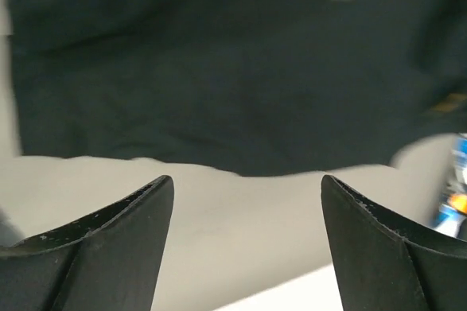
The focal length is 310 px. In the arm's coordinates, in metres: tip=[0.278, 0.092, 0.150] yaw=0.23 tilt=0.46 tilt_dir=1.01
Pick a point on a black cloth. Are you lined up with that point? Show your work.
Black cloth: at (218, 58)
Spot straight below the gripper: (194, 83)
Gap right in the picture ≈ 0.021 m
Gap up in the picture ≈ 0.020 m
Picture right, in the arm's axes = (cos(yaw), sin(yaw)) = (cos(0.23), sin(0.23)) = (0.974, 0.228)
Picture up, in the arm's axes = (-sin(yaw), cos(yaw)) = (-0.228, 0.974)
Move = gap right × picture right + gap up × picture up = 0.021 × (0.974, 0.228) + 0.020 × (-0.228, 0.974) = (0.016, 0.024) m
Goal = tip + move = (0.278, 0.092) + (0.016, 0.024) = (0.294, 0.116) m
Length of the move = √(0.016² + 0.024²) = 0.029 m
Lined up (within 0.02 m)? 0.029 ≥ 0.02, so no
